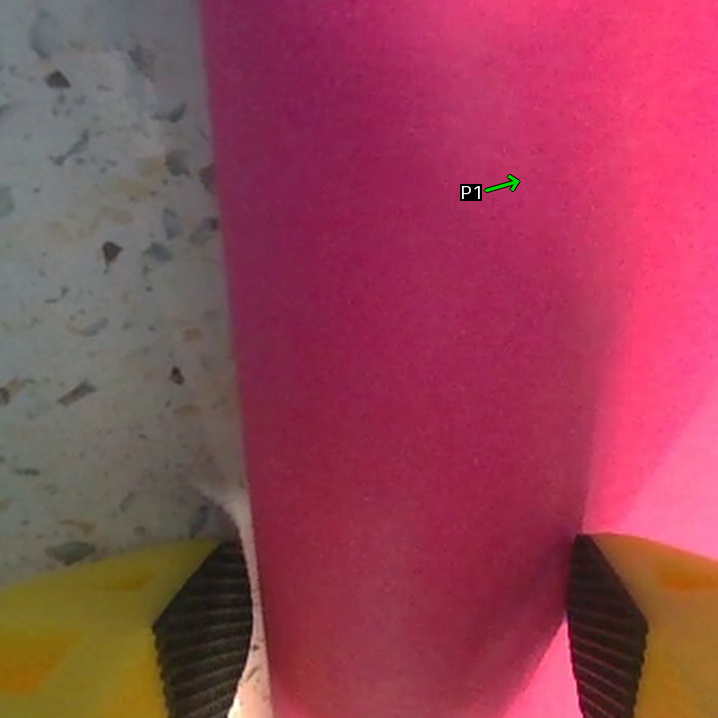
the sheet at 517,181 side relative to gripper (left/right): right
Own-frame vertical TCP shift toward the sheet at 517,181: up
